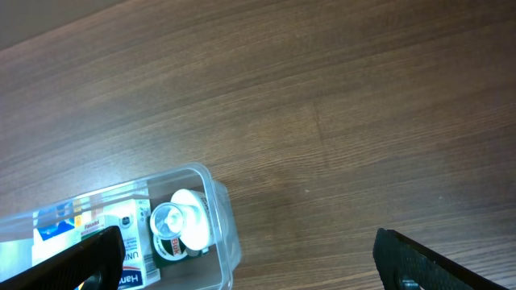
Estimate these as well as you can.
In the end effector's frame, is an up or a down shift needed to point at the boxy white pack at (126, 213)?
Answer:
Down
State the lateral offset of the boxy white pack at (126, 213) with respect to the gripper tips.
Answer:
Left 16.3 cm
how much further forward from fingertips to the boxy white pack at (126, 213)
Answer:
18.6 cm
